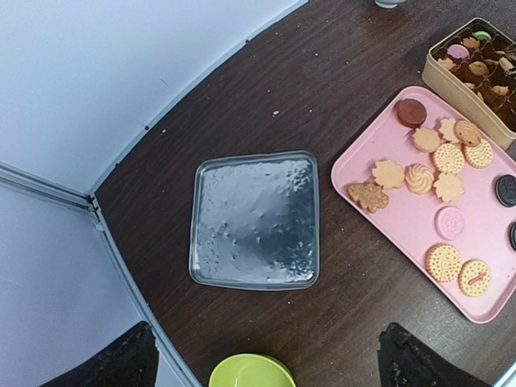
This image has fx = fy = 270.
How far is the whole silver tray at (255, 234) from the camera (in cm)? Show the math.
Actual size: about 19.1 cm
Edge pixels: (253, 156), (253, 289)
Apparent size = 289 - 156 = 133 px
Depth = focal length * actual size / apparent size = 270 * 19.1 / 133 = 38.8 cm
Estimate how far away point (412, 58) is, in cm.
37.3
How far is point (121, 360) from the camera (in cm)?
6.7
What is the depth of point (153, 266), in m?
0.408
